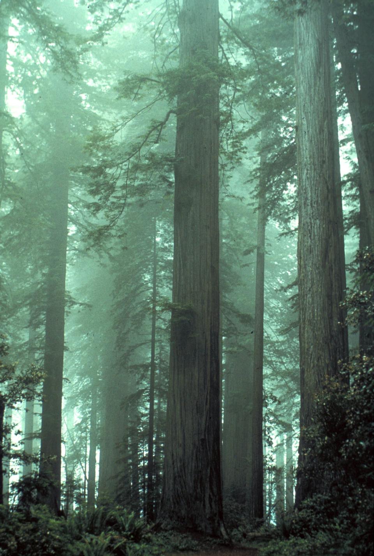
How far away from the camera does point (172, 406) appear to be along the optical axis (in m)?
8.46

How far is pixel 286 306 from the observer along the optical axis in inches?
882

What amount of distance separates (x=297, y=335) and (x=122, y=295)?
26.7ft

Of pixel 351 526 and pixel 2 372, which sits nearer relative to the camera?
pixel 351 526

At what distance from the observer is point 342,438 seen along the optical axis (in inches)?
205

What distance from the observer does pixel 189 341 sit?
8.59 m

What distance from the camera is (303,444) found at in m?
7.28

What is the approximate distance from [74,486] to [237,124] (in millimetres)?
17063

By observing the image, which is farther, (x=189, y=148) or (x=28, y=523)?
(x=189, y=148)

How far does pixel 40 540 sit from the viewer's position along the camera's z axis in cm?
516

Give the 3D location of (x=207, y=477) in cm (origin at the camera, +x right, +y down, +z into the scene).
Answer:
(34, 330, 793)

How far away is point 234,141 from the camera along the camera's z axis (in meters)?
10.2

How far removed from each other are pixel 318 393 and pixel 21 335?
24.3 m

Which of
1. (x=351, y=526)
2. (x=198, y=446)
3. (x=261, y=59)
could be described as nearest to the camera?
(x=351, y=526)

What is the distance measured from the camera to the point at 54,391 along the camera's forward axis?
48.7 feet

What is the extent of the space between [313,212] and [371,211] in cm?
335

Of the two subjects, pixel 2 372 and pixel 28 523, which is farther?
pixel 2 372

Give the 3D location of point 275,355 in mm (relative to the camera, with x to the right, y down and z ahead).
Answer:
(3795, 3342, 20641)

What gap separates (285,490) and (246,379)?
9663 mm

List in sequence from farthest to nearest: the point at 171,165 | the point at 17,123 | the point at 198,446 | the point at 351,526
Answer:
the point at 17,123
the point at 171,165
the point at 198,446
the point at 351,526

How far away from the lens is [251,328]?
2047 centimetres

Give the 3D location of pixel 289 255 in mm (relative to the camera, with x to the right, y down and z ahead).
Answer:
(6092, -1311, 28594)

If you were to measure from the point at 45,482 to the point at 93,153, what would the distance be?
21.1 ft
